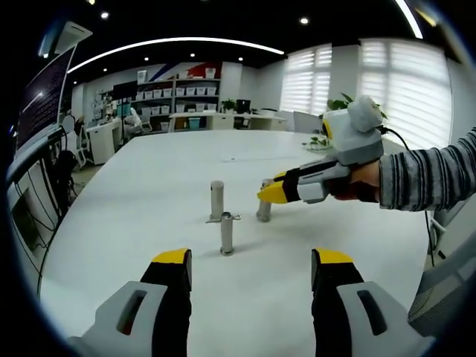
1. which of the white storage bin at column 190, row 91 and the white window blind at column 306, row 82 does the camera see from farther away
the white storage bin
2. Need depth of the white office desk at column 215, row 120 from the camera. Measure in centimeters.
274.4 centimeters
